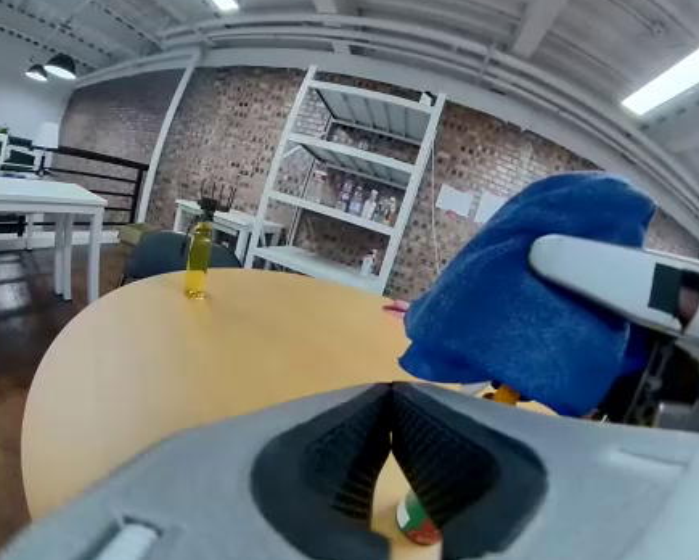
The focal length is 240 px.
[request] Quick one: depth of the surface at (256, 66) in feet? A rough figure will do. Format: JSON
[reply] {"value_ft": 7}
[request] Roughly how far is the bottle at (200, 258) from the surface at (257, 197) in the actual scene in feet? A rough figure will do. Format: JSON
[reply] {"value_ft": 7}
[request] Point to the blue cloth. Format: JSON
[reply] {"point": [529, 298]}
